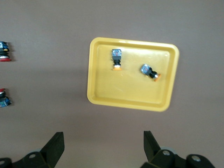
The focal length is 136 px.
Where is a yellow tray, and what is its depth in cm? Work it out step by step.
Position in the image: (129, 89)
Endpoints: (88, 69), (174, 79)
Span in pixels = sqrt((174 - 88)^2 + (79 - 69)^2) = 87 px
Physical span ≈ 33.4 cm
Distance = focal length * physical span / span in pixels = 136 * 33.4 / 87 = 52.2 cm
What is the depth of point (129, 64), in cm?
54.1
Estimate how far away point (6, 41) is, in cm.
56.1
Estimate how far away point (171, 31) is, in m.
0.502
